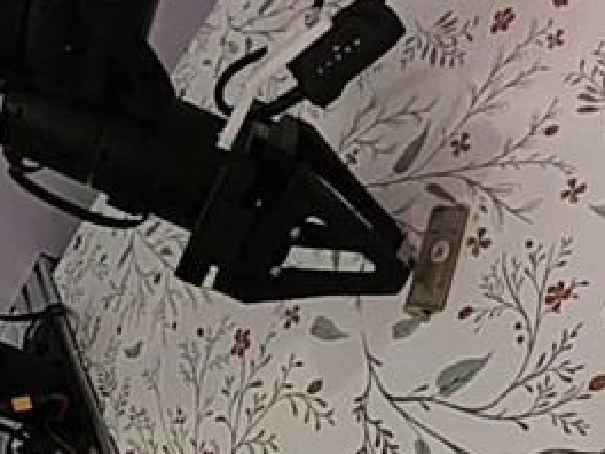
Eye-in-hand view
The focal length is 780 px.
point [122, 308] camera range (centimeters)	62.8
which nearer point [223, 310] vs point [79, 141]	point [79, 141]
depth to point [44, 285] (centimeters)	79.5
